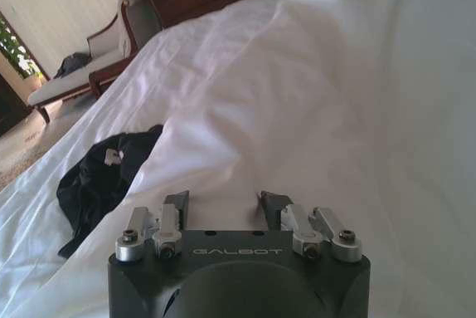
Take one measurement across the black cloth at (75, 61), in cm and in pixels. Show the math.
Real size ≈ 44.4 cm
Endpoints: (57, 70), (88, 55)
Size in the image = sqrt((88 - 57)^2 + (70 - 55)^2) = 34 px
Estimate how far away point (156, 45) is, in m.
1.59
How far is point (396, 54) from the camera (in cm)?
36.0
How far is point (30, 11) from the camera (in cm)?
398.6
